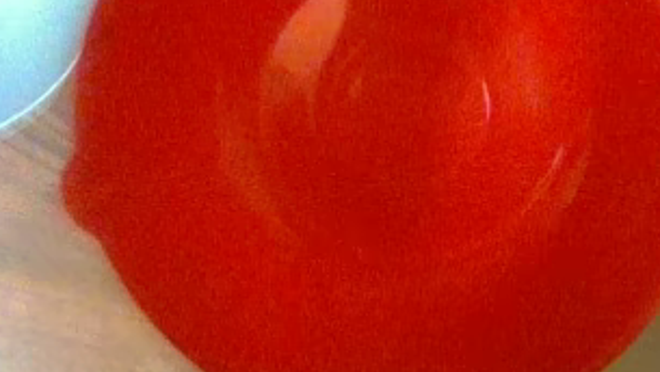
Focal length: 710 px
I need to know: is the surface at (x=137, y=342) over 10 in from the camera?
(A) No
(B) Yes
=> B
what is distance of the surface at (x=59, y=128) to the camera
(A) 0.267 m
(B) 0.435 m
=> B
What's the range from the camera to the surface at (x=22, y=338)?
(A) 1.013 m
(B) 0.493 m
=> B
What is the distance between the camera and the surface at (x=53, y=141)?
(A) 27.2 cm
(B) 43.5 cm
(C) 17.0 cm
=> B
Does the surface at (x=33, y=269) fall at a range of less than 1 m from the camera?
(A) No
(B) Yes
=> B
